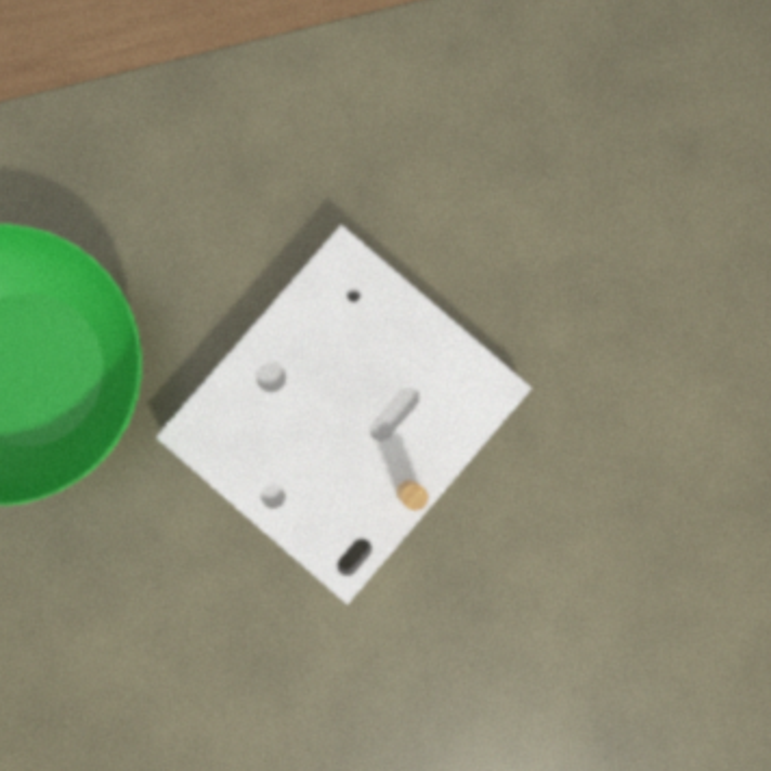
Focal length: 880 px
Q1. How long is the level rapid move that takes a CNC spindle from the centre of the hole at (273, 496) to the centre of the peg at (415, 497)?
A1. 2.5 inches.

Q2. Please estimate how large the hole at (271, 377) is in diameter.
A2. 0.6 inches.

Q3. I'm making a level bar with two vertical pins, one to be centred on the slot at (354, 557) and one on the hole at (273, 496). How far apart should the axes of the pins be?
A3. 1.9 inches.

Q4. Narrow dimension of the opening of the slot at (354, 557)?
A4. 0.4 inches.

